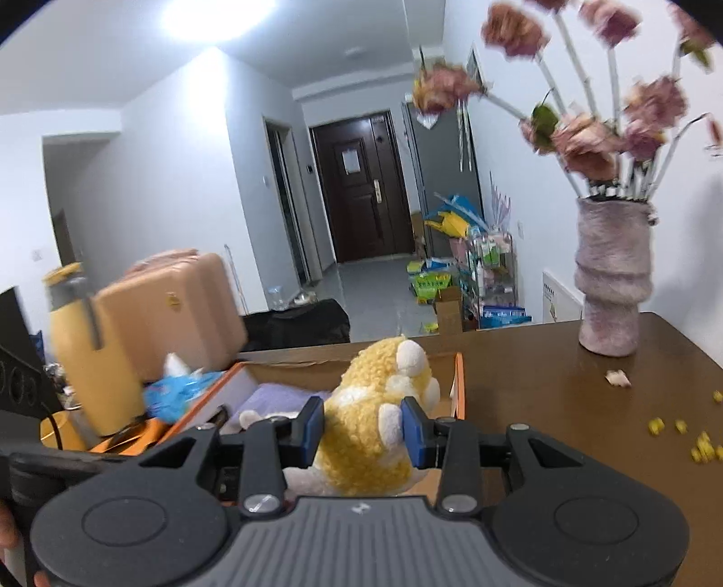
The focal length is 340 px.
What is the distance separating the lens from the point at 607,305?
39.6 centimetres

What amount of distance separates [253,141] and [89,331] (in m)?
2.985

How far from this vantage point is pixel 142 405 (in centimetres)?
51.8

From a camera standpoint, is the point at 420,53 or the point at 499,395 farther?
the point at 420,53

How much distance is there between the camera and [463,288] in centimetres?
238.7

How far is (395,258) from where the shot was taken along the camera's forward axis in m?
4.582

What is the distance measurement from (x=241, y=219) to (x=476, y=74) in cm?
211.5

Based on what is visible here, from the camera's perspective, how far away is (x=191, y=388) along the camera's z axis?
1.528 ft

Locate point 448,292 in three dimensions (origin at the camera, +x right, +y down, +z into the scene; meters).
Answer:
(0.581, -0.224, 2.228)

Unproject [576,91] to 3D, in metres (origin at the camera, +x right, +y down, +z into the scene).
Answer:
(0.588, -0.646, 0.615)

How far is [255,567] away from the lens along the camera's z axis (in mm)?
39

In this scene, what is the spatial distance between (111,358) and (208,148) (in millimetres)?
2620

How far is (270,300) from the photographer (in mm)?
2955

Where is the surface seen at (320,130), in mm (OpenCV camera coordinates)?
(-594, -2736, 4114)

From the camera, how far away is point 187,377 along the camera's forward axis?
0.479m

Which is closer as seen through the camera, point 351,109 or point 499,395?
point 499,395

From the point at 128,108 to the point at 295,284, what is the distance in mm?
2766

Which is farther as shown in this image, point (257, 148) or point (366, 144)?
point (366, 144)

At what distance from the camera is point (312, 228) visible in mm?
4082

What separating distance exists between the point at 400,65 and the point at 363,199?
1993mm

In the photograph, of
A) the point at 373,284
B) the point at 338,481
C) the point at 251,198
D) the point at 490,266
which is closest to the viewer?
the point at 338,481

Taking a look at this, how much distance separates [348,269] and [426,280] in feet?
6.440

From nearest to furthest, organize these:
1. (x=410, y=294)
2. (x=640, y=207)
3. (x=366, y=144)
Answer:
(x=640, y=207) < (x=410, y=294) < (x=366, y=144)
